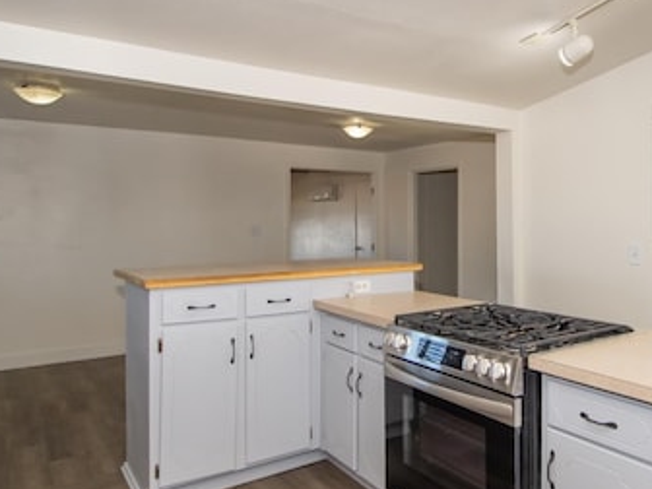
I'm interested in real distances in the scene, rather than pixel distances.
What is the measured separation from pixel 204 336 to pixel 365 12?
1.69 m

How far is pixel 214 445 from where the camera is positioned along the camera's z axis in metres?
2.92

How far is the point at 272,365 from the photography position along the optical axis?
9.94ft

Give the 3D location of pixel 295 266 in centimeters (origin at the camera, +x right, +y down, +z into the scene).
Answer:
(-15, 13, 338)

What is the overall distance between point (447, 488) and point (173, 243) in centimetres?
482

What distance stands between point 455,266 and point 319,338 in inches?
163

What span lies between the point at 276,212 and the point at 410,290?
365cm

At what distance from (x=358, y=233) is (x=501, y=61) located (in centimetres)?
456

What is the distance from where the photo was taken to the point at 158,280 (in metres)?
2.78

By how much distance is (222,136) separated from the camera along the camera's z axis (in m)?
6.45

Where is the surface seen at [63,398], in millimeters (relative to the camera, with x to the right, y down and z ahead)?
(-1907, 1162, 4749)

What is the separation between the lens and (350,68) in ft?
10.5

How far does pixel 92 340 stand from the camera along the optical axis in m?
6.06

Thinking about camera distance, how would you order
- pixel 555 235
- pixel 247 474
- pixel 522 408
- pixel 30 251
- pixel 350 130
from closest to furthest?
pixel 522 408 → pixel 247 474 → pixel 555 235 → pixel 350 130 → pixel 30 251

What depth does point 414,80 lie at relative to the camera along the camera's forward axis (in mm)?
3415

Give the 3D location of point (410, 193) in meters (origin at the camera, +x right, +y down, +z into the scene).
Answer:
(1.11, -0.66, 7.19)

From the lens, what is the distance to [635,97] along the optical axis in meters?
3.10

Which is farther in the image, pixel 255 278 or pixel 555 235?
pixel 555 235

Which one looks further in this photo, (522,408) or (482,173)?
(482,173)

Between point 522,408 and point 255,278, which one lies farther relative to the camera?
point 255,278

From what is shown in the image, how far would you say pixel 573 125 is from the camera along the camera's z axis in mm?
3524

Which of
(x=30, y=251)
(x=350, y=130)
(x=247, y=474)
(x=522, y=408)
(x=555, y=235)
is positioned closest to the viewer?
(x=522, y=408)

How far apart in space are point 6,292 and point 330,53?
420 centimetres
